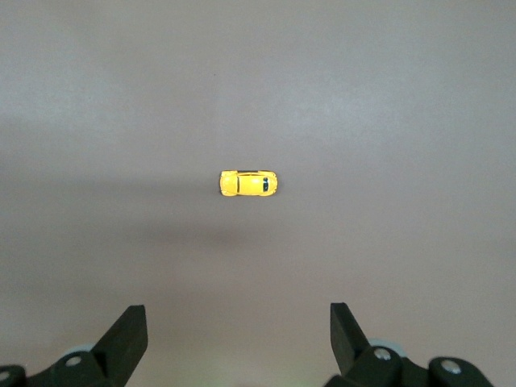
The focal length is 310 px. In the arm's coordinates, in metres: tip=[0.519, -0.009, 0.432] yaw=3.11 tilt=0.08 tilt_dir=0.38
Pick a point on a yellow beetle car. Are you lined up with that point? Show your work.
Yellow beetle car: at (247, 183)
Where the gripper would land: (269, 193)
Gap right in the image ≈ -0.038 m
Gap up in the image ≈ 0.021 m
Image right, in the arm's axes = (cos(yaw), sin(yaw)) = (cos(3.11), sin(3.11)) = (-1.000, 0.032)
Image up, in the arm's axes = (-sin(yaw), cos(yaw)) = (-0.032, -1.000)
Move = gap right × image right + gap up × image up = -0.038 × (-1.000, 0.032) + 0.021 × (-0.032, -1.000) = (0.037, -0.022) m
Goal = tip + move = (0.519, -0.009) + (0.037, -0.022) = (0.556, -0.031) m
Length of the move = √(0.037² + (-0.022)²) = 0.043 m
Lined up (within 0.02 m)? 0.043 ≥ 0.02, so no
